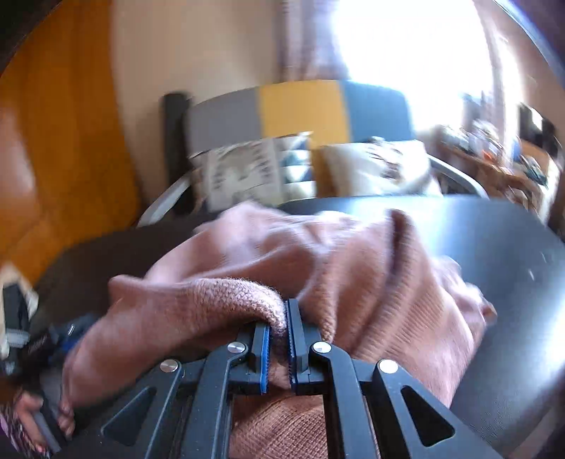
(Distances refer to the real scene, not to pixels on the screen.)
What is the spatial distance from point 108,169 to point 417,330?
146.0 centimetres

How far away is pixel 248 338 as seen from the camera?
0.081 metres

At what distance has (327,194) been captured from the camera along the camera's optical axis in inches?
33.97

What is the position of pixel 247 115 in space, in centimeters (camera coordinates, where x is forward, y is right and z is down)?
(78.7, -13.0, -54.4)

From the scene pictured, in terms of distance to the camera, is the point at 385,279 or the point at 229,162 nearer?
the point at 385,279

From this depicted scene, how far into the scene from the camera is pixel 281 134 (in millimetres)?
803

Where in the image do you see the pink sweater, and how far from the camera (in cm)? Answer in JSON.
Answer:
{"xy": [354, 261], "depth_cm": 11.6}

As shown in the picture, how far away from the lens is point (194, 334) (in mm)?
97

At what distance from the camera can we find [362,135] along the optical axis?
796mm

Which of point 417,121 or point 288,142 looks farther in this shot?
point 417,121

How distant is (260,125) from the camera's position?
2.608 ft

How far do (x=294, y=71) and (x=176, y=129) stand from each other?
0.652 meters

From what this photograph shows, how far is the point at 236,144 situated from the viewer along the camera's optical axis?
2.603 feet

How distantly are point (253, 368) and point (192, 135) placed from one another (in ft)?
3.278

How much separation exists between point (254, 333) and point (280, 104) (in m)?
0.924

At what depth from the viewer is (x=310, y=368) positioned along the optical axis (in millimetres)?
66

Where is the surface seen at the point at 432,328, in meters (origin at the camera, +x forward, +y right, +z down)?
(0.113, 0.105, 0.057)

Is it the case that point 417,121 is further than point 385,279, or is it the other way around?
point 417,121
